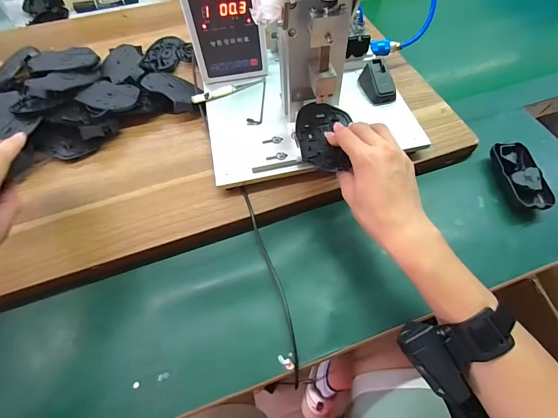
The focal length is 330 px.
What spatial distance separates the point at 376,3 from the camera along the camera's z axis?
0.777m

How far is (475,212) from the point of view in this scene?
0.451 m

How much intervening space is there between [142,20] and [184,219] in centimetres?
51.7

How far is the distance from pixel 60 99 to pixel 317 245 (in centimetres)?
44.8

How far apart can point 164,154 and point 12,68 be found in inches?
13.46

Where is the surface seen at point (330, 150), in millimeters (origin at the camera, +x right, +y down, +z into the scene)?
(62, -72, 384)

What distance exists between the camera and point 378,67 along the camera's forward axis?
0.478m

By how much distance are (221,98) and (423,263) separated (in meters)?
0.376

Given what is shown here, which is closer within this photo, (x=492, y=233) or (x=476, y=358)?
(x=476, y=358)

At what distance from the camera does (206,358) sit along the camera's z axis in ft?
1.247

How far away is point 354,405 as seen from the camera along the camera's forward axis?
52.2cm

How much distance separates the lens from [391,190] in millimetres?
315

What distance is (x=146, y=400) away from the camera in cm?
36.5

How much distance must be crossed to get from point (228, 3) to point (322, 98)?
0.191 m

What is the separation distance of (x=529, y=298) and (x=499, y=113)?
0.469 meters

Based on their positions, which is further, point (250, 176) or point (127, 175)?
point (127, 175)

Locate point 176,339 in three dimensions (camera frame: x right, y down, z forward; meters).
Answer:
(-0.115, 0.147, 0.387)

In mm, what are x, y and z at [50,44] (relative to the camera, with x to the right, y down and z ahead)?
(-452, -329, 645)

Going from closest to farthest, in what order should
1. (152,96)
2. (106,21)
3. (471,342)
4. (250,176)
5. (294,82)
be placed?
(471,342) < (294,82) < (250,176) < (152,96) < (106,21)

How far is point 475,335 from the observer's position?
285mm

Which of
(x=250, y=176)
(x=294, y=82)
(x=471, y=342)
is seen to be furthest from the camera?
(x=250, y=176)

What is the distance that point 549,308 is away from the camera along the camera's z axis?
2.347 ft
